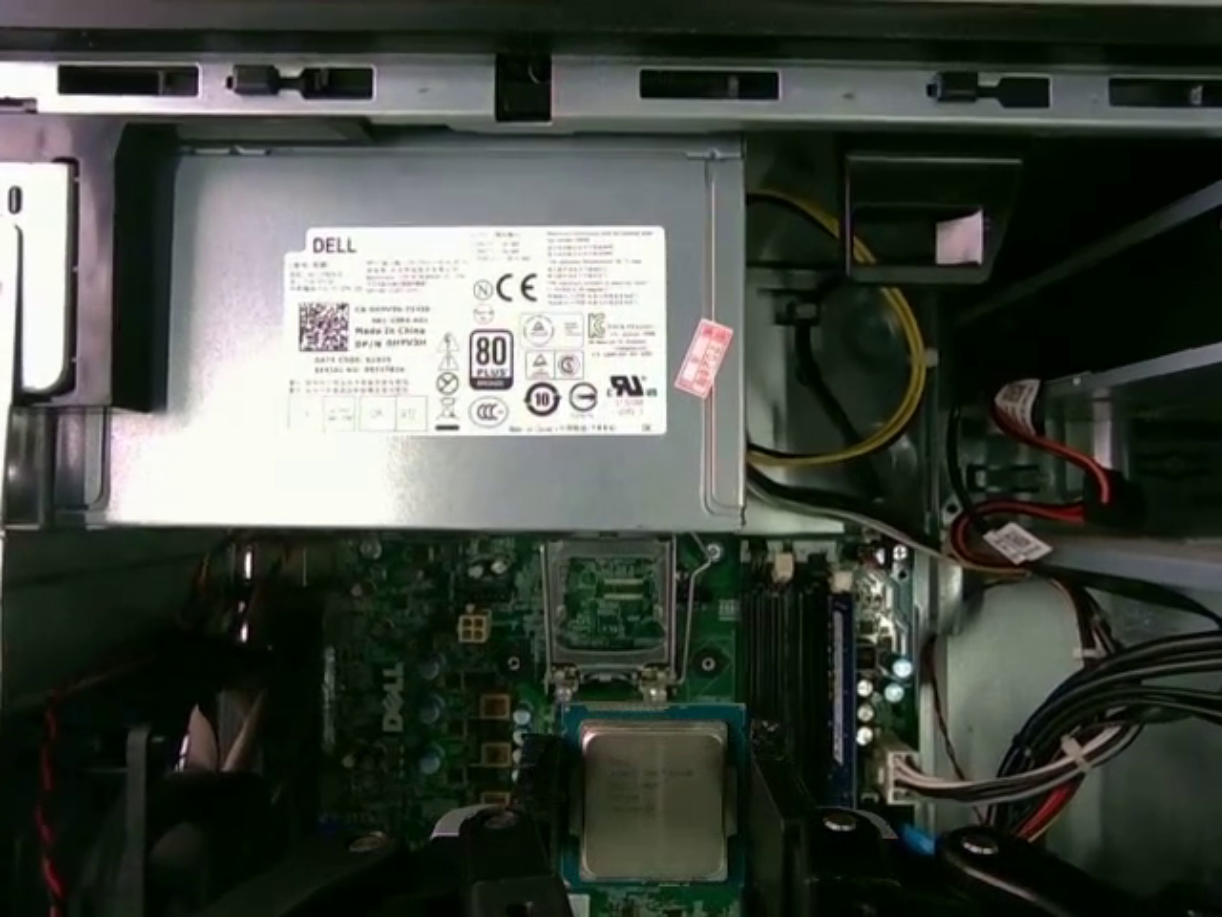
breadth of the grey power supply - 11 centimeters
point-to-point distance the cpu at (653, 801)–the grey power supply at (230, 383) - 12 centimeters
